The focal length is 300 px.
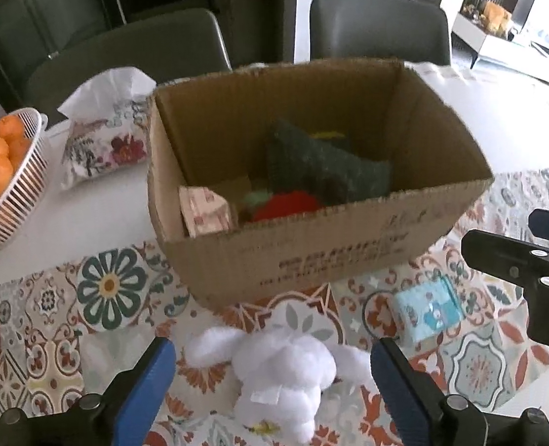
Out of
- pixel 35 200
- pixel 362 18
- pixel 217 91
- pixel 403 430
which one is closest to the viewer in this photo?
pixel 403 430

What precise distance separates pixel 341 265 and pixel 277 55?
4.610 feet

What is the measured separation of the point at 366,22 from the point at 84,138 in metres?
0.547

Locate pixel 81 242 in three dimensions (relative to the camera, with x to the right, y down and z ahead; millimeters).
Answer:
(-235, 18, 318)

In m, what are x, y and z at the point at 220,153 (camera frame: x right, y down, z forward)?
(-0.054, -0.071, 0.298)

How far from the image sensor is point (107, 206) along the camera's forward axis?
1.123ft

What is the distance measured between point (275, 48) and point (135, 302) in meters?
1.442

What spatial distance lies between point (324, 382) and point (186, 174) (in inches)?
9.47

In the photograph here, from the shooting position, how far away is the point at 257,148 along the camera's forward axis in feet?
1.006

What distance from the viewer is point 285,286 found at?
0.267 meters

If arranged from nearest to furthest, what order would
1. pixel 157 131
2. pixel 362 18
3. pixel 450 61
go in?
pixel 157 131, pixel 362 18, pixel 450 61

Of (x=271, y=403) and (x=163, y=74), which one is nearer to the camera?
(x=271, y=403)

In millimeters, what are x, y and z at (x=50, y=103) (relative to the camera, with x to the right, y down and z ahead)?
(-400, -233, 410)

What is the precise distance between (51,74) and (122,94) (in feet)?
0.759

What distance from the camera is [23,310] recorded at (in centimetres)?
27.4

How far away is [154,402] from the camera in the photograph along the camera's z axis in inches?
3.32

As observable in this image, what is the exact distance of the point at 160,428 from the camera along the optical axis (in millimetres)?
222

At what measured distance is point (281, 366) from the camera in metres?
0.182

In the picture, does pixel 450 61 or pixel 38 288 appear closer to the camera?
pixel 38 288

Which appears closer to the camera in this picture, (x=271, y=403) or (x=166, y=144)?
(x=271, y=403)

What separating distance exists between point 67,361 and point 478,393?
450mm

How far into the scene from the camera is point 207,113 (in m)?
0.250

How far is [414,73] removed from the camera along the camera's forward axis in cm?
23.6
